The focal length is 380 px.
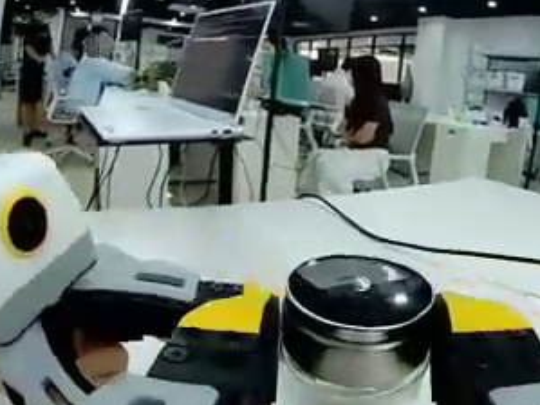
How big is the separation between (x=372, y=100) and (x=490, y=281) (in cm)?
195.4

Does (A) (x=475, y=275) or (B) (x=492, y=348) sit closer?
(B) (x=492, y=348)

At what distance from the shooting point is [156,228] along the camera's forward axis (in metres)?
0.53

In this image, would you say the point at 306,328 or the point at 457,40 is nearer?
the point at 306,328

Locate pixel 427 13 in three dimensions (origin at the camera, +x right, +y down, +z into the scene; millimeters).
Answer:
(2496, -3050, 5254)

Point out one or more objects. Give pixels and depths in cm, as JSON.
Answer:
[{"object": "seasoning bottle", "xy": [356, 369], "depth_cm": 9.5}]

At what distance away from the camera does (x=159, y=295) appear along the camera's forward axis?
6.69 inches

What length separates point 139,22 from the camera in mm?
3754

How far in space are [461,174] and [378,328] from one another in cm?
334.6

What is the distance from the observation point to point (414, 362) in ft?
0.32

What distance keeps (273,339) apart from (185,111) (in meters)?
0.78

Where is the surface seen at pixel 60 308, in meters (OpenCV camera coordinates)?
(-0.100, 0.053, 0.155)

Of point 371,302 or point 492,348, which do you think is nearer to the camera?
point 492,348

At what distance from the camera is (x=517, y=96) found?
4.32 metres

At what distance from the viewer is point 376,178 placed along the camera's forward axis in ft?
7.37

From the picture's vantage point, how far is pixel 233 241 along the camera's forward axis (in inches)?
20.27

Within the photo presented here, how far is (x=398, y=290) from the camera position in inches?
4.22

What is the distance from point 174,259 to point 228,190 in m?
0.46
